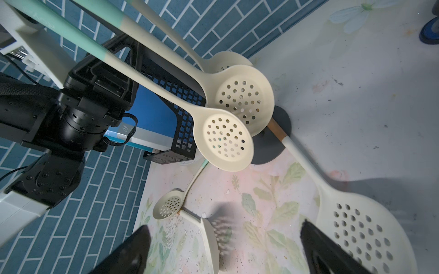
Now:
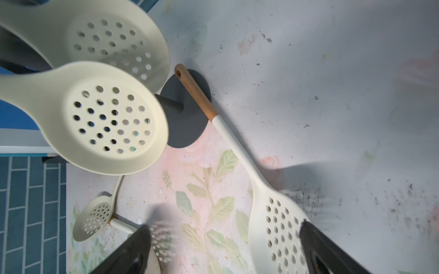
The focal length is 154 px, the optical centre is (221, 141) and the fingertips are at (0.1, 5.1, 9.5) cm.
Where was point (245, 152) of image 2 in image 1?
[312, 165]
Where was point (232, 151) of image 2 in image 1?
[300, 164]
